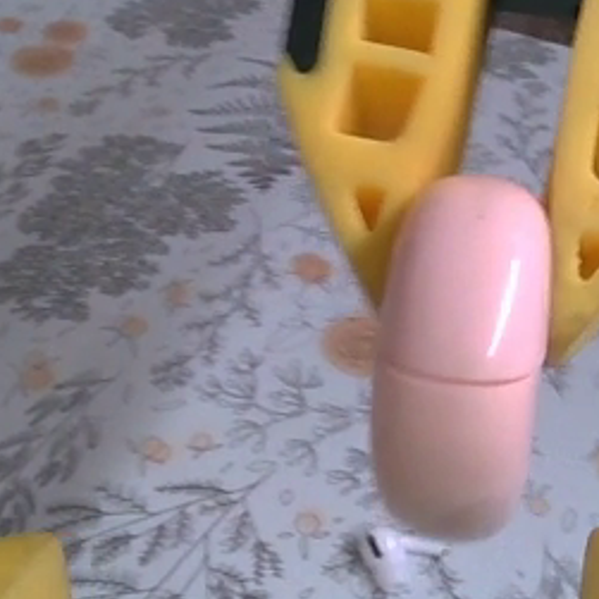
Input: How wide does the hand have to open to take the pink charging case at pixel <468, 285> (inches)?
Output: roughly 0.8 inches
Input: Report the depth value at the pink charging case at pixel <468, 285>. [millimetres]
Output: roughly 109 millimetres
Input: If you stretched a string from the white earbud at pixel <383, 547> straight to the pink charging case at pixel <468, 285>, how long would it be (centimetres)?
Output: roughly 23.7 centimetres
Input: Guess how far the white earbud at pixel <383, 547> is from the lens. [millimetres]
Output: roughly 322 millimetres
